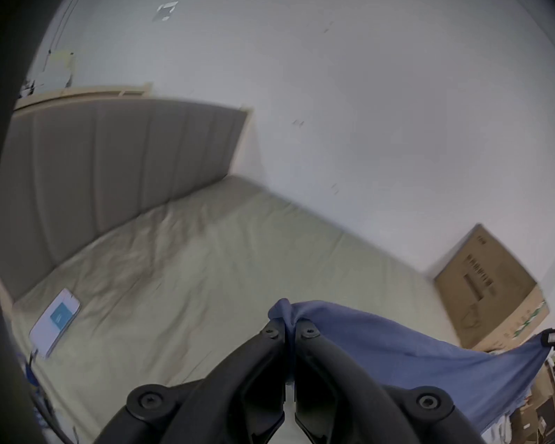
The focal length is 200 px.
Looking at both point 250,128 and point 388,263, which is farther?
point 250,128

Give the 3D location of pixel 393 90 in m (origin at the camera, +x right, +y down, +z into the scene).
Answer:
(0.553, -0.666, 0.728)

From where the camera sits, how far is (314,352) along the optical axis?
0.228ft

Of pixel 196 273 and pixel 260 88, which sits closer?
pixel 196 273

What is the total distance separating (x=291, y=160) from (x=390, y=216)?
2.057 ft

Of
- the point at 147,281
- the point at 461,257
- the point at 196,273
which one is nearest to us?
the point at 147,281

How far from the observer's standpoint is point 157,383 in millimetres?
223

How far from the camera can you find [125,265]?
1.274 feet

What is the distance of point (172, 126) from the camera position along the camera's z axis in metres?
0.52

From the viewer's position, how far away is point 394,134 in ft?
2.69

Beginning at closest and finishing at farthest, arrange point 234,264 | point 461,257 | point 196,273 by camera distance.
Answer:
point 196,273 → point 234,264 → point 461,257

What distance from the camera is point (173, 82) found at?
3.333 feet

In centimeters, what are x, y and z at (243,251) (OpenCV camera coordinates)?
(-10.6, 9.2, 60.7)

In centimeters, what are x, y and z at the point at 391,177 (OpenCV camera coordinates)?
(59.1, -24.0, 90.7)

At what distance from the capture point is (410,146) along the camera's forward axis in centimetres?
81.3

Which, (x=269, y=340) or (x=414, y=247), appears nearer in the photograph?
(x=269, y=340)

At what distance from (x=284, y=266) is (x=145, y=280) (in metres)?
0.41

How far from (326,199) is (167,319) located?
3.067 ft

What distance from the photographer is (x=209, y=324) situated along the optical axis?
0.37m

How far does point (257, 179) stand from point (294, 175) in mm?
218

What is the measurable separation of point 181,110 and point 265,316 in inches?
25.50

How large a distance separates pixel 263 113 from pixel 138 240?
86.8 cm

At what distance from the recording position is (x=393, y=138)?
83.0cm
